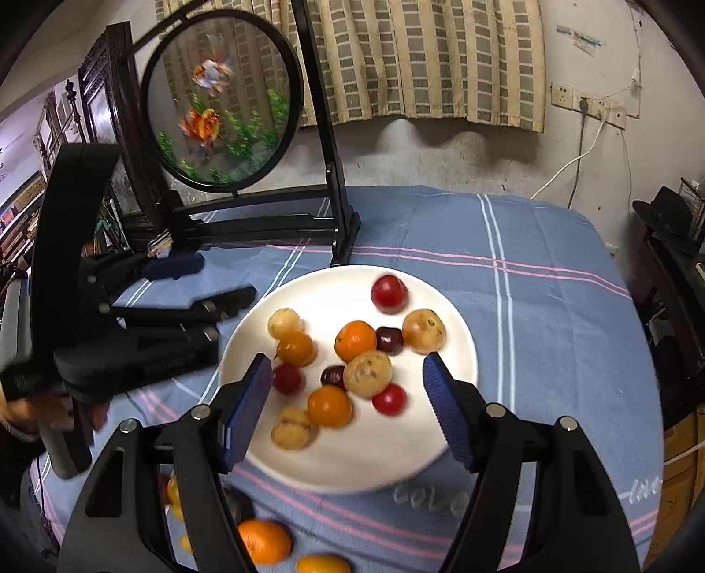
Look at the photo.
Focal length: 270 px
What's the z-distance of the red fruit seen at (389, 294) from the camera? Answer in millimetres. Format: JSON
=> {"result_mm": 283}
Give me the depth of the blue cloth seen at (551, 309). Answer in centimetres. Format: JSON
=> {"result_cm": 25.6}
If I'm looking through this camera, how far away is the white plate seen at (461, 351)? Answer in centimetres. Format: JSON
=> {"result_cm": 24.0}
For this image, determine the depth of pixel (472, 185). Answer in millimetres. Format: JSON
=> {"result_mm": 893}
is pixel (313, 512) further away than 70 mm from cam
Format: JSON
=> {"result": true}
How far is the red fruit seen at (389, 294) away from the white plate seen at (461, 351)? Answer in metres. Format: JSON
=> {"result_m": 0.095}
